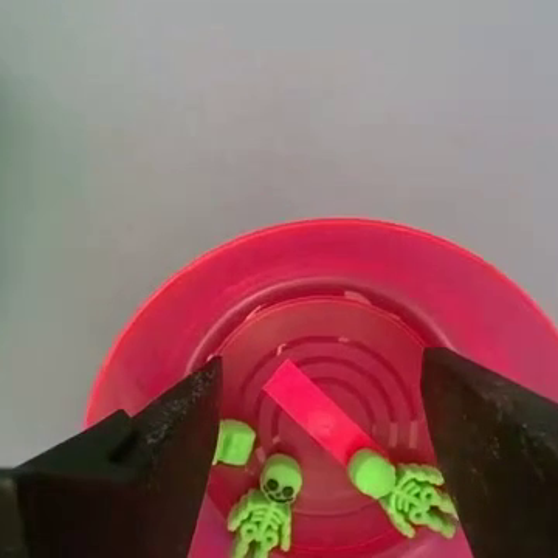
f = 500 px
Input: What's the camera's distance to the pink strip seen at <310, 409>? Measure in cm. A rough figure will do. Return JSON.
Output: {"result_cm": 15}
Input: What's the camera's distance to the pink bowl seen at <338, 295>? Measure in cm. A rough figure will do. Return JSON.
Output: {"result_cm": 15}
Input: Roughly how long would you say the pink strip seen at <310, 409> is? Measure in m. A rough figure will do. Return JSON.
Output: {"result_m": 0.03}
